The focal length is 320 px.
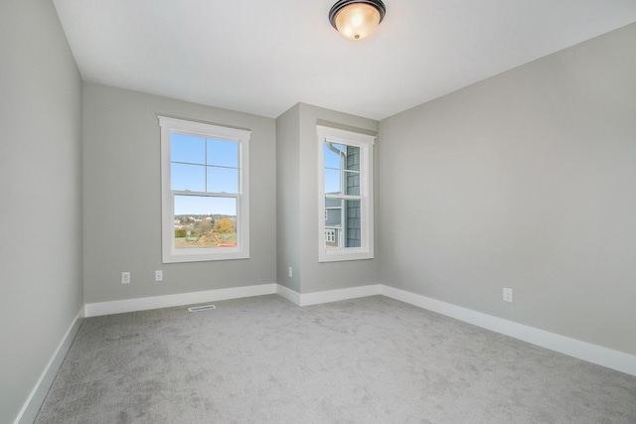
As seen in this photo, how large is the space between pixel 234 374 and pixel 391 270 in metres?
2.69

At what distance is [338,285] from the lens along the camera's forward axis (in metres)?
4.14

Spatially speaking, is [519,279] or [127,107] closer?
[519,279]

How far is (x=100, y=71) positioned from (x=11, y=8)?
187 cm

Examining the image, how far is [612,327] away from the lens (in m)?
2.32

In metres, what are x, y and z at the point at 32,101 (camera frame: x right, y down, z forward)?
(-1.55, -0.60, 1.72)

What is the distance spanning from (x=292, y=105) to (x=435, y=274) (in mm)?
2680

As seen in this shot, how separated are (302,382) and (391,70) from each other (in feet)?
9.12

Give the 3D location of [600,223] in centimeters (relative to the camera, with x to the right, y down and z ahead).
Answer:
(212, 9, 238)

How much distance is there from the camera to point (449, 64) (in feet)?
9.48

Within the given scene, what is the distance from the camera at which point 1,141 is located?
4.37ft

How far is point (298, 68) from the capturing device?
3.01 metres

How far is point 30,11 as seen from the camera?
1685 millimetres

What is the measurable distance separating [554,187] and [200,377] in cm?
308

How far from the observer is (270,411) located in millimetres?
1748

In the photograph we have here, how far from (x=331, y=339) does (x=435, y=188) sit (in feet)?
6.85

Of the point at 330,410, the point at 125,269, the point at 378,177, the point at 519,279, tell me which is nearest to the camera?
the point at 330,410

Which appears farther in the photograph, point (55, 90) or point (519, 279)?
point (519, 279)

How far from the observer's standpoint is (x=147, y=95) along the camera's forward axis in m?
3.63

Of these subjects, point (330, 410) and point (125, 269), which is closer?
point (330, 410)

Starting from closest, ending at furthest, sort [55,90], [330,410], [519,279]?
[330,410] < [55,90] < [519,279]

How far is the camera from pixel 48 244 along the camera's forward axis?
2035 millimetres

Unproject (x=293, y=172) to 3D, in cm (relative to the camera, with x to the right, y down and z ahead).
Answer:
(-31, -51, 405)
